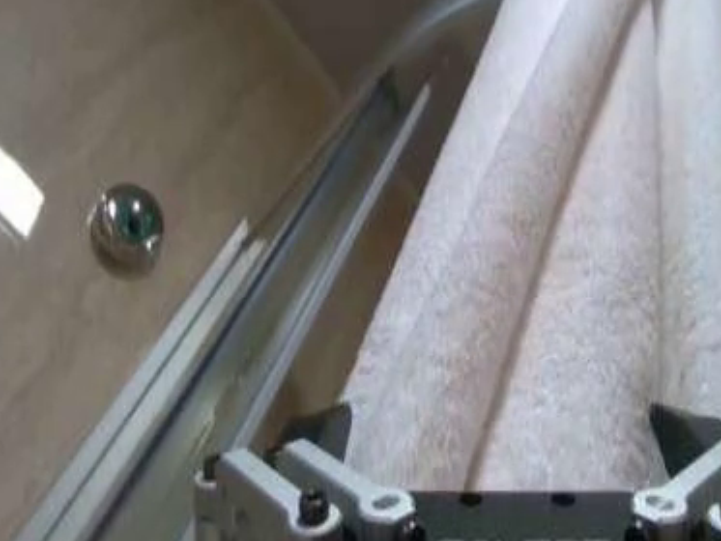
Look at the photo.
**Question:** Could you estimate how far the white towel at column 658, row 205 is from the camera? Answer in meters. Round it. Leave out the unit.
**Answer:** 0.25

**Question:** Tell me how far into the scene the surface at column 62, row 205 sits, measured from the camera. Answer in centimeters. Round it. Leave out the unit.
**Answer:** 92

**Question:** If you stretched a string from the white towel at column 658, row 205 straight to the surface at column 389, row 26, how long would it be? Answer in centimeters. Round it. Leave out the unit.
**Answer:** 96

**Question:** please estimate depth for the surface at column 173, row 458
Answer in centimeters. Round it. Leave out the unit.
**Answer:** 45

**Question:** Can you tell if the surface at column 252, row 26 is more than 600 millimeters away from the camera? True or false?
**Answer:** true

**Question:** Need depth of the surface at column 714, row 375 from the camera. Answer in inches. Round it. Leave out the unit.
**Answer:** 8

